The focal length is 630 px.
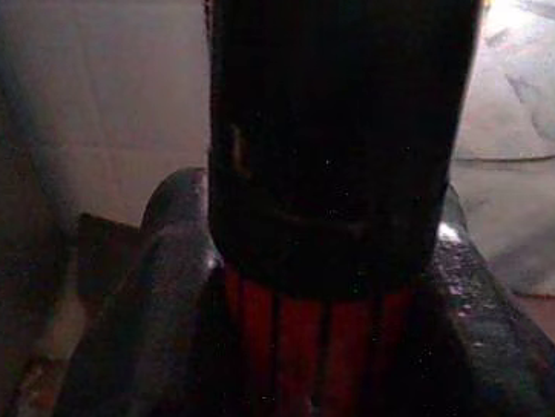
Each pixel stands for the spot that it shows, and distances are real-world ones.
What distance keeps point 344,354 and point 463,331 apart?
12mm

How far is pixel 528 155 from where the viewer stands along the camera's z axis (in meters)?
1.249

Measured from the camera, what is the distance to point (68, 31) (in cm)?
78.9

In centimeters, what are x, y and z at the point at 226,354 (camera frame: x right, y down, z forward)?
(-0.5, 1.5, 6.6)

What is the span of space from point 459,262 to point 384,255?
1.3 centimetres

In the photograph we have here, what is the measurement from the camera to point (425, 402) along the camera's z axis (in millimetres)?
66

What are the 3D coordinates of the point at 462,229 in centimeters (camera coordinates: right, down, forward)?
(2.2, 0.2, 7.5)

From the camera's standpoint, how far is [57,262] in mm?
931

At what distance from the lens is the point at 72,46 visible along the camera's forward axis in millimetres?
804

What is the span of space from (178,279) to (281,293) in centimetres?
1.2

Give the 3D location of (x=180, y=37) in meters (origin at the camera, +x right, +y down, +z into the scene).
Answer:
(-0.121, -0.212, 0.765)

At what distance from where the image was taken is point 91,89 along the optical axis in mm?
851

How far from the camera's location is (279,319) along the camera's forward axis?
0.211ft

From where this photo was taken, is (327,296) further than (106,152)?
No

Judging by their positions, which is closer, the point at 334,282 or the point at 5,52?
the point at 334,282

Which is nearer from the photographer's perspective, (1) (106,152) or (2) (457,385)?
(2) (457,385)

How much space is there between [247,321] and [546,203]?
1191mm

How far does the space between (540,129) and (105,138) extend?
2.935ft

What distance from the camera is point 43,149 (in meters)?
0.943

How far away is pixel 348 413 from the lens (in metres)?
0.073

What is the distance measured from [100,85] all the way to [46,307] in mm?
330
